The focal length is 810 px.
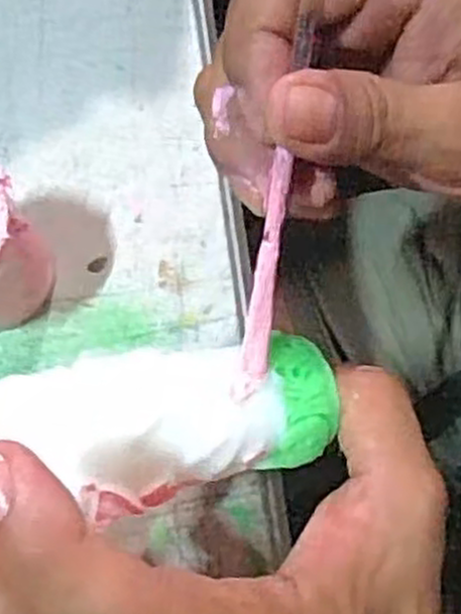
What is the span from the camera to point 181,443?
225 mm

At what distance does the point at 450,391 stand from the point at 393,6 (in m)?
0.36

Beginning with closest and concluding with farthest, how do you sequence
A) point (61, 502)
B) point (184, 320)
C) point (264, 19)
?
point (61, 502) → point (264, 19) → point (184, 320)

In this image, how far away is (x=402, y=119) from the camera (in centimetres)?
20.7

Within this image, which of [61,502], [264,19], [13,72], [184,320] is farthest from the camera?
[13,72]

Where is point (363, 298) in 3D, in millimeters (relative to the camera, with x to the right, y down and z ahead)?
(87, -6, 522)

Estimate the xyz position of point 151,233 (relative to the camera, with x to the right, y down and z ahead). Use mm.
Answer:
(-31, -30, 325)

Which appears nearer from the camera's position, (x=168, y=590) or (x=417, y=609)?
(x=168, y=590)

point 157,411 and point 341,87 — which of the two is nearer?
point 341,87

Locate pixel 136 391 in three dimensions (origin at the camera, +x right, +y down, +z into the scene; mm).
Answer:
(-25, 22, 225)

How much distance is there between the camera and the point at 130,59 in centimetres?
34.5

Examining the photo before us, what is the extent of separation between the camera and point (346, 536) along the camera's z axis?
0.22 meters

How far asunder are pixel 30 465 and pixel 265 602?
0.210 feet

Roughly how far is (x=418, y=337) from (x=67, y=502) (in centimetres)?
38.1

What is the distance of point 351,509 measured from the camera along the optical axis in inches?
9.09

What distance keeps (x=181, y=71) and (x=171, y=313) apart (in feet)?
0.35

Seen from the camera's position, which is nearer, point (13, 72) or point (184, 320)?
point (184, 320)

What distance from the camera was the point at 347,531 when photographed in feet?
0.74

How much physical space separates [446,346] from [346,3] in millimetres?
348

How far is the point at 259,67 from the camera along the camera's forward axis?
0.20m

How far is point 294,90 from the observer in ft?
0.64

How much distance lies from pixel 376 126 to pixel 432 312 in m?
0.33

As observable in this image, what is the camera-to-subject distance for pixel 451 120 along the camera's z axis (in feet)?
0.68
